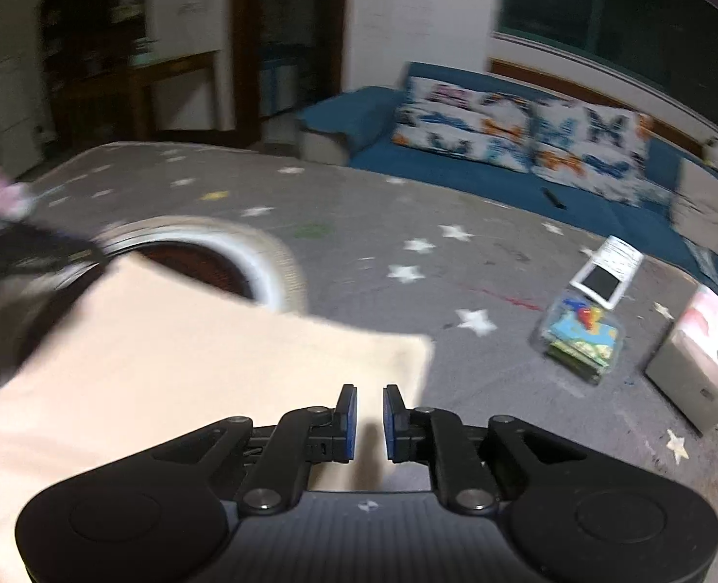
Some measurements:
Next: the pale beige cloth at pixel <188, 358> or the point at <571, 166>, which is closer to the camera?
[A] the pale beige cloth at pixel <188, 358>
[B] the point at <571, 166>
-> A
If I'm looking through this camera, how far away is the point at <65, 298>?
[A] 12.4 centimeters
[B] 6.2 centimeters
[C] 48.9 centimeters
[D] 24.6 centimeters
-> D
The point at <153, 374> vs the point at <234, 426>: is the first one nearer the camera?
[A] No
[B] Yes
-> A
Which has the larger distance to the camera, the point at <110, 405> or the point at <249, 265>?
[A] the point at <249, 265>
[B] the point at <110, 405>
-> A
